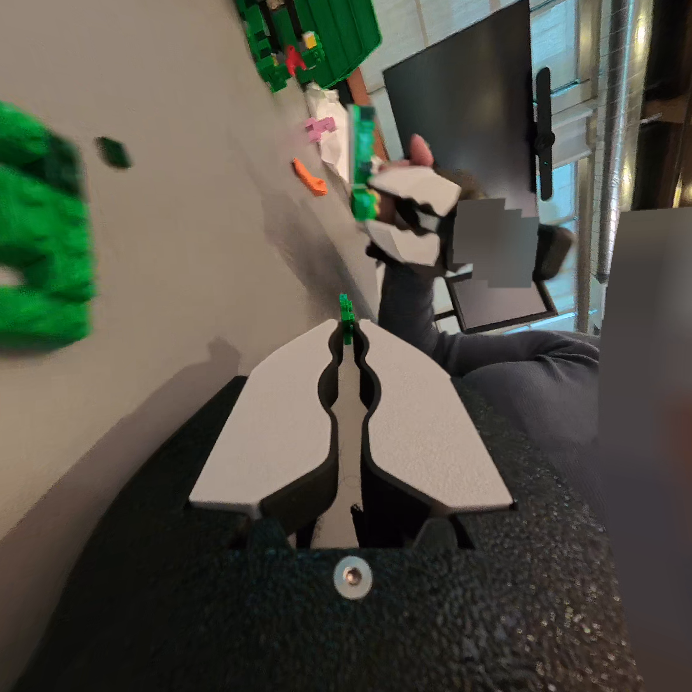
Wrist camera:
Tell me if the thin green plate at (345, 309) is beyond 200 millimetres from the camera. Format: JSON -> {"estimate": false}
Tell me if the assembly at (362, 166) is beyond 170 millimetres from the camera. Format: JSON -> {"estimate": true}
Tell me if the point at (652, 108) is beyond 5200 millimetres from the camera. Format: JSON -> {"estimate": false}
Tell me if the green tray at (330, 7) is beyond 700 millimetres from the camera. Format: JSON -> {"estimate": false}
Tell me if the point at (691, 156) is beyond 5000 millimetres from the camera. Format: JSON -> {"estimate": false}
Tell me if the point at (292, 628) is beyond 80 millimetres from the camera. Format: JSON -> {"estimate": false}
